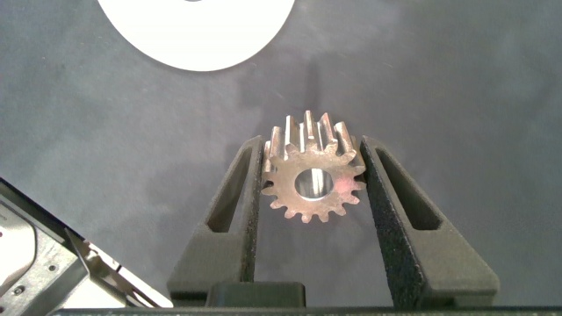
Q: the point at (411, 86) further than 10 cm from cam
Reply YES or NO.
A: YES
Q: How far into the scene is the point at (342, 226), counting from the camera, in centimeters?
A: 24 cm
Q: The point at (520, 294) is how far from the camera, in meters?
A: 0.26 m
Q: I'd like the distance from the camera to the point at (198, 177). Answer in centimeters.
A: 23 cm
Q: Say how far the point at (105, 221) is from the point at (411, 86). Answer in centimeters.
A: 27 cm
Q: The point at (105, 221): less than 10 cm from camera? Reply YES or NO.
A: NO
